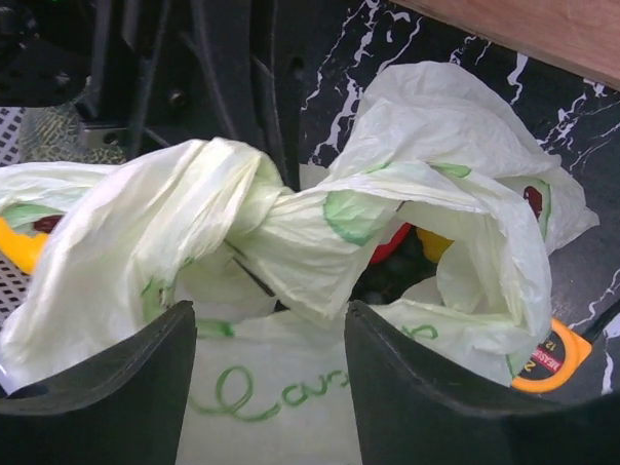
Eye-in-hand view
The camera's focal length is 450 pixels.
Prompt: Tell me how far the end effector's fingertips are from the red fruit at (393, 244). A rough figure will do.
Response: 22 cm in a straight line.

Prompt: Where is the yellow tape measure at (552, 359) left-right relative to the gripper fingers, and how far? A rough figure will do.
Response: Probably 19 cm to the right.

Prompt: Along the tool's pointing axis, how far past the tip is the yellow tape measure at (552, 359)? A rough figure will do.
Response: About 5 cm along the axis.

